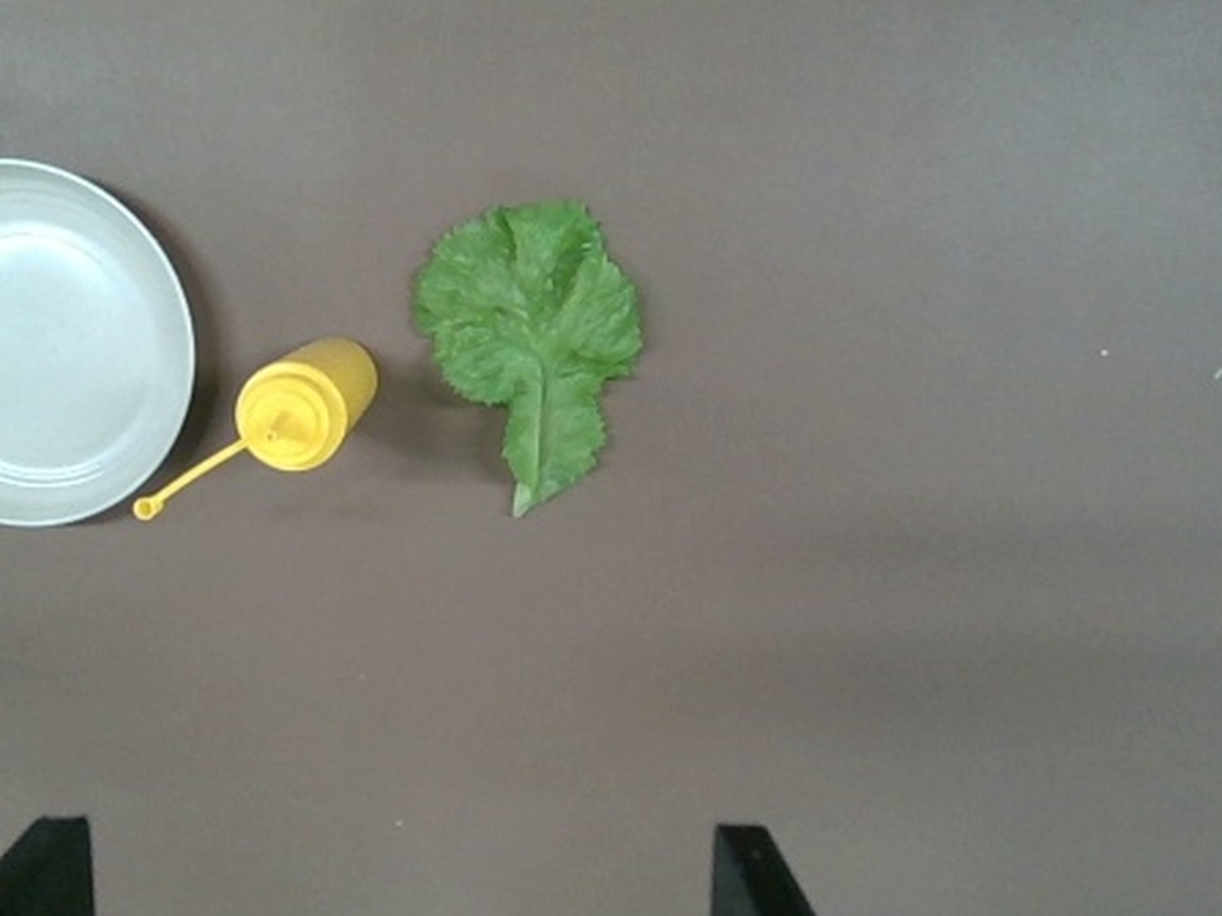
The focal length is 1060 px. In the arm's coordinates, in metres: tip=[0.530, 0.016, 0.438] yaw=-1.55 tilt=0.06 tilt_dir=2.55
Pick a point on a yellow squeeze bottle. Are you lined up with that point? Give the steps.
Yellow squeeze bottle: pixel (296, 411)
Spot straight below the gripper: (483, 440)
Gap right in the image ≈ -0.073 m
Gap up in the image ≈ 0.036 m
Image right, in the arm's axes = (cos(yaw), sin(yaw)) = (cos(-1.55), sin(-1.55)) = (0.021, -1.000)
Image up, in the arm's axes = (-sin(yaw), cos(yaw)) = (1.000, 0.021)
Move = gap right × image right + gap up × image up = -0.073 × (0.021, -1.000) + 0.036 × (1.000, 0.021) = (0.034, 0.074) m
Goal = tip + move = (0.530, 0.016) + (0.034, 0.074) = (0.564, 0.090) m
Distance to move = √(0.034² + 0.074²) = 0.081 m
Lined up (within 0.02 m)? 0.081 ≥ 0.02, so no
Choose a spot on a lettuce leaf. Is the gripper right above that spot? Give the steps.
Lettuce leaf: pixel (526, 310)
Spot straight below the gripper: (483, 440)
Gap right in the image ≈ 0.024 m
Gap up in the image ≈ 0.073 m
Image right, in the arm's axes = (cos(yaw), sin(yaw)) = (cos(-1.55), sin(-1.55)) = (0.021, -1.000)
Image up, in the arm's axes = (-sin(yaw), cos(yaw)) = (1.000, 0.021)
Move = gap right × image right + gap up × image up = 0.024 × (0.021, -1.000) + 0.073 × (1.000, 0.021) = (0.074, -0.022) m
Goal = tip + move = (0.530, 0.016) + (0.074, -0.022) = (0.604, -0.006) m
Distance to move = √(0.074² + (-0.022)²) = 0.077 m
Lined up (within 0.02 m)? 0.077 ≥ 0.02, so no
